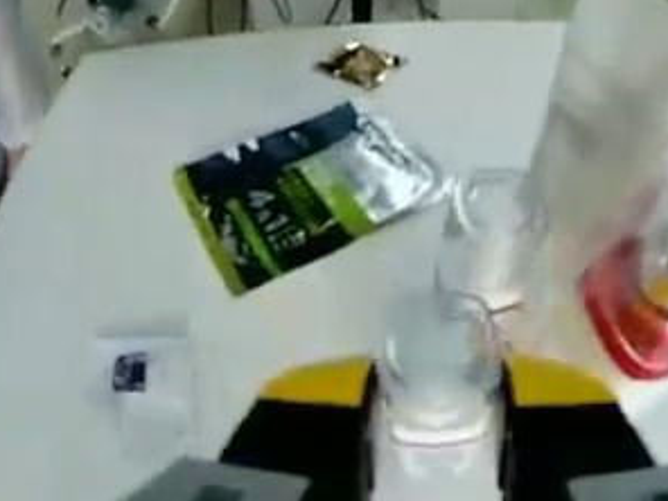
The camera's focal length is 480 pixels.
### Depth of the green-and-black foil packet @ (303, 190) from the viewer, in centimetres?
30

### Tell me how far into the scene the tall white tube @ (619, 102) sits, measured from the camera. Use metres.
0.10

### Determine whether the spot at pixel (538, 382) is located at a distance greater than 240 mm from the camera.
no

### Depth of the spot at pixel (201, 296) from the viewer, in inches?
10

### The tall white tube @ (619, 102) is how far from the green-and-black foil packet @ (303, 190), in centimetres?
22

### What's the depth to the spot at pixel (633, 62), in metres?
0.09

